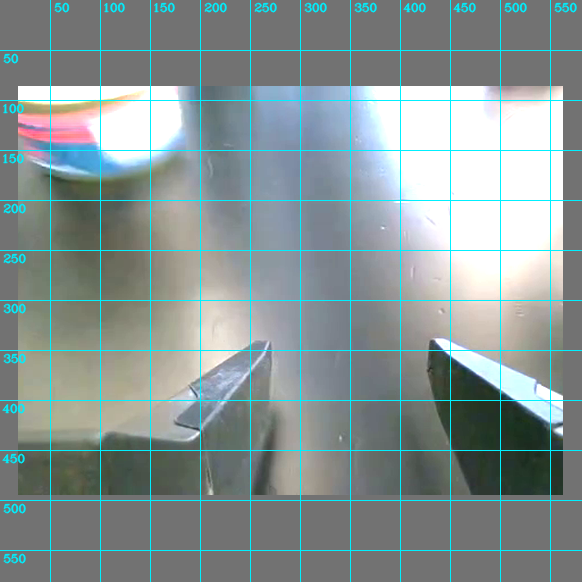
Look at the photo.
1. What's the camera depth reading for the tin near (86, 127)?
Approx. 19 centimeters
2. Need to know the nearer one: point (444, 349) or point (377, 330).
Point (444, 349)
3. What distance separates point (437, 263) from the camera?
Approx. 16 centimeters
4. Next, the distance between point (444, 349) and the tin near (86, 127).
Approx. 19 centimeters
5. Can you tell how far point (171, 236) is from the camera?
Approx. 18 centimeters
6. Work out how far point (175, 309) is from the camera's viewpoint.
Approx. 15 centimeters
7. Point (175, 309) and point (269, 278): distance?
Approx. 4 centimeters
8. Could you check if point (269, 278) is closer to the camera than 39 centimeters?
Yep
